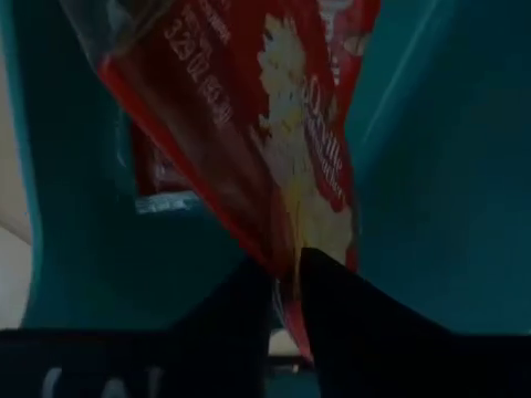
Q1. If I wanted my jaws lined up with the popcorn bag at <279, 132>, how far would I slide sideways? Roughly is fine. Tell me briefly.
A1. From here, 5 mm to the left.

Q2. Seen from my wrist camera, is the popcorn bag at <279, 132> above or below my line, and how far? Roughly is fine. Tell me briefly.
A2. Roughly 40 mm up.

